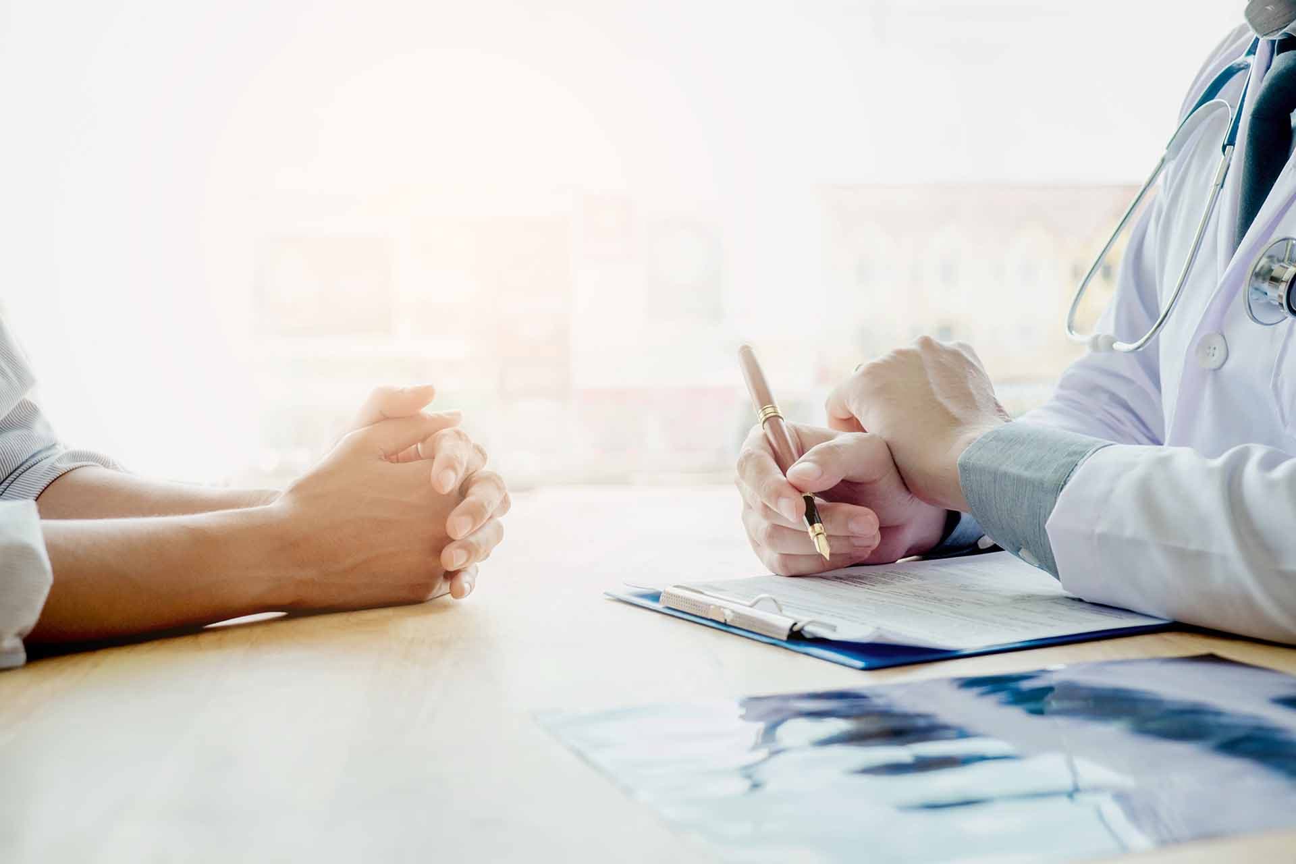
In the real world, how wide is the gray shirt cuff at [1021, 483]? Report lengths in cm.
7 cm
The fountain pen length? Report lengths in cm.
15 cm
Give the depth of the fountain pen relative to the camera. Report lengths in cm.
112 cm
Tell me the actual length of the blue clipboard at [877, 649]. Report lengths in cm.
28 cm
